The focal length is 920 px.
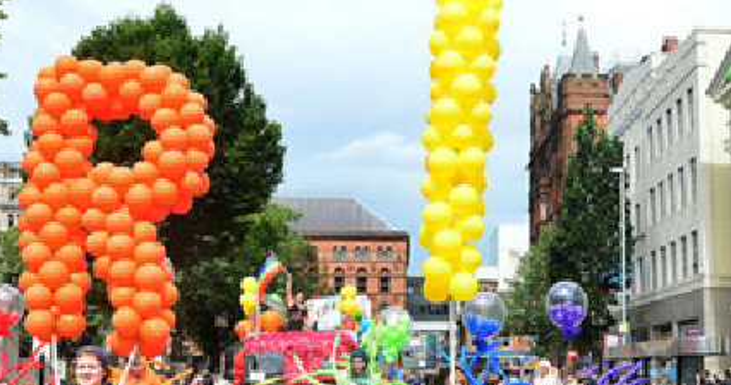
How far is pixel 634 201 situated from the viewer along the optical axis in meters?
53.7

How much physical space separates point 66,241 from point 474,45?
3330 millimetres

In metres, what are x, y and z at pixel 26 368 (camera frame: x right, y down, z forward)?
(-2.61, 1.37, 7.12)

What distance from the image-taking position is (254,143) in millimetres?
36596

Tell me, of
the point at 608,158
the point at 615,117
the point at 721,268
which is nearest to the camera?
the point at 721,268

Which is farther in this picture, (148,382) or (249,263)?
(249,263)

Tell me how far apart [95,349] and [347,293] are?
21.3 meters

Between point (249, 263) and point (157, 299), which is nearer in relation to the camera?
point (157, 299)

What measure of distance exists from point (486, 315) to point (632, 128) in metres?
47.0

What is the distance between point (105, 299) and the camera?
36.4 meters

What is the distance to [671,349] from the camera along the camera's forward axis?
28067 mm

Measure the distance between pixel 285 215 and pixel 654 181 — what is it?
943 inches

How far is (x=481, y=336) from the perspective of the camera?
10.4 meters

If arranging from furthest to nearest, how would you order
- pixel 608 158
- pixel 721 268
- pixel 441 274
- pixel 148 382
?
pixel 608 158 > pixel 721 268 > pixel 148 382 > pixel 441 274

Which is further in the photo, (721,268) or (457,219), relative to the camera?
(721,268)

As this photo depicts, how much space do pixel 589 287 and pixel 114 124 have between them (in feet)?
91.5

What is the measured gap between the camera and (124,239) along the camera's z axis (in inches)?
266

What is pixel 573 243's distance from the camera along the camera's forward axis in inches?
1970

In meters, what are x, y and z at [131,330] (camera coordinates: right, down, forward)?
(-1.65, 0.99, 6.53)

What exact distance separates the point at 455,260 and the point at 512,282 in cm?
5125

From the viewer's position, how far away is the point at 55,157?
7162 millimetres

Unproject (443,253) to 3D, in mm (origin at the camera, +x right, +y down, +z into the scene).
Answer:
(561, 441, 6524)

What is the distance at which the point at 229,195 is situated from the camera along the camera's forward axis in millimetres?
36157
